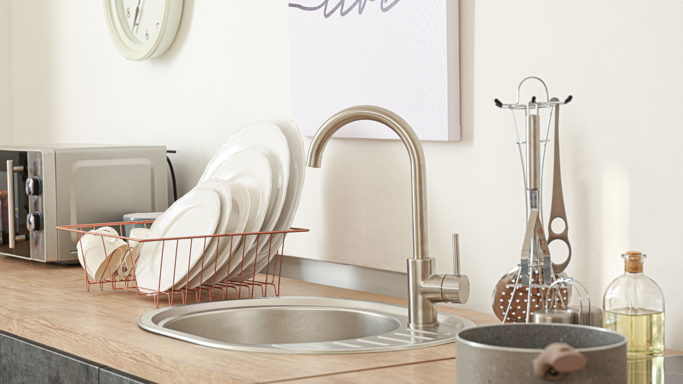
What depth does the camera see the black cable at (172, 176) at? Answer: ~2.46 m
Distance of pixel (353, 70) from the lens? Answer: ~1.99 m
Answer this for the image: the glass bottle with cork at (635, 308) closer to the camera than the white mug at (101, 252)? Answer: yes
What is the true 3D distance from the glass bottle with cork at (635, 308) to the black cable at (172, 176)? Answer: ~1.20 m
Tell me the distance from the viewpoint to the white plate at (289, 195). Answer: ~2.03 m
